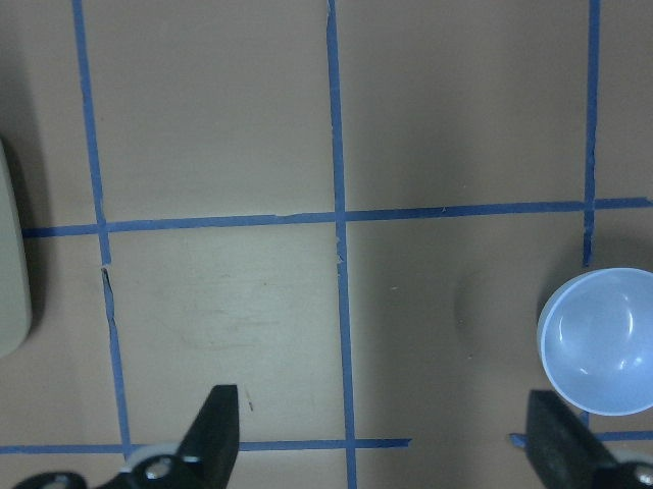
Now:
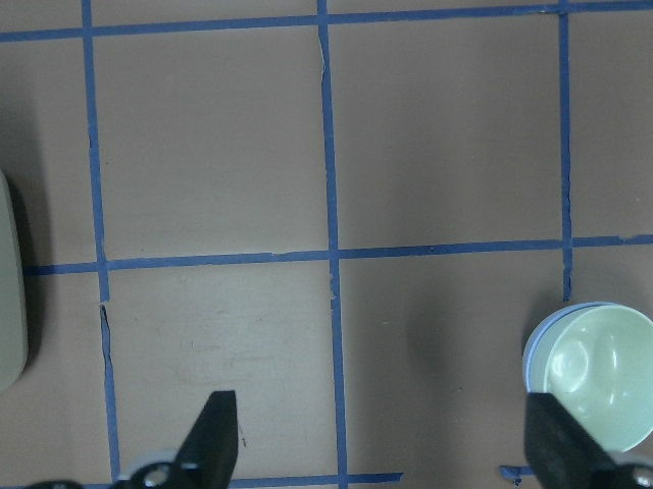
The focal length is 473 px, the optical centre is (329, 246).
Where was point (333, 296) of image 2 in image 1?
[339, 260]
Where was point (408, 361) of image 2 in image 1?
[417, 326]
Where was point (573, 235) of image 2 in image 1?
[596, 197]
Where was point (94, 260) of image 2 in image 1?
[93, 222]
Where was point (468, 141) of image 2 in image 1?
[487, 93]
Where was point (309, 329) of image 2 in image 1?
[315, 294]
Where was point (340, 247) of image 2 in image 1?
[347, 208]
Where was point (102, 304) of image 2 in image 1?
[104, 267]
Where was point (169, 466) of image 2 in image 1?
on the gripper
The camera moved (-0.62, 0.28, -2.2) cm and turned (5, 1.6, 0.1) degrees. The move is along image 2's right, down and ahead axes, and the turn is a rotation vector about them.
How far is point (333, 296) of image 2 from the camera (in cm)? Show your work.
Match in image 1: (339, 260)
Lens distortion: small
With the camera's turn undone = (339, 260) rotated by (-5, -1.6, -0.1) degrees = (326, 302)
Parallax in x = 326 - 333 = -7 px, too small to triangulate
Depth ≈ 49.5 cm
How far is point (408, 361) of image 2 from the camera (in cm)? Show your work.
Match in image 1: (417, 326)
Lens distortion: small
With the camera's turn undone = (417, 326) rotated by (-5, -1.6, -0.1) degrees = (405, 369)
Parallax in y = 369 - 361 = 8 px, too small to triangulate
Depth ≈ 49.8 cm
